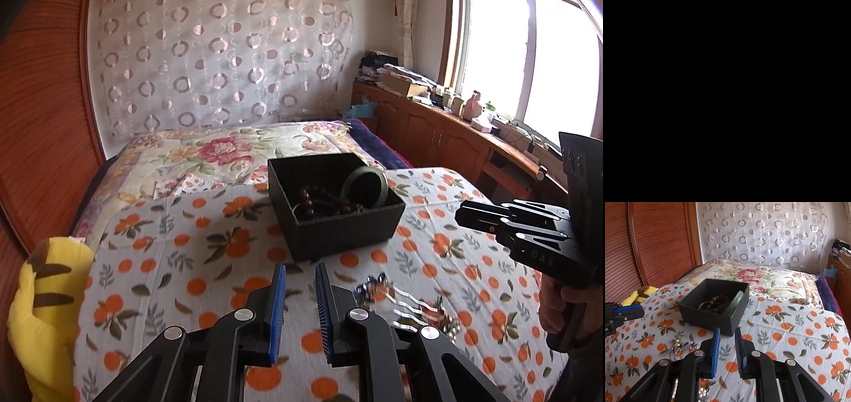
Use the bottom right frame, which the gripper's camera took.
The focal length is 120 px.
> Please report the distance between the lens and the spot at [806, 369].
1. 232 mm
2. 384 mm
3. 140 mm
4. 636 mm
3.
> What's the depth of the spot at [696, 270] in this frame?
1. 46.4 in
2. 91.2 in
1.
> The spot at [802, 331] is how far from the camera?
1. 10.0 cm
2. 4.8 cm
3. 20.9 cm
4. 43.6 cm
3.
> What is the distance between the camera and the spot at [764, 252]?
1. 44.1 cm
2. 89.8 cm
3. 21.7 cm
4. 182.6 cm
4.
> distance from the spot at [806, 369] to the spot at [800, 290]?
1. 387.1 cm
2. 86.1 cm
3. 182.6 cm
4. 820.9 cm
2.
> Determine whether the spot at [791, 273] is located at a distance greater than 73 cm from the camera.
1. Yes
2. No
1.
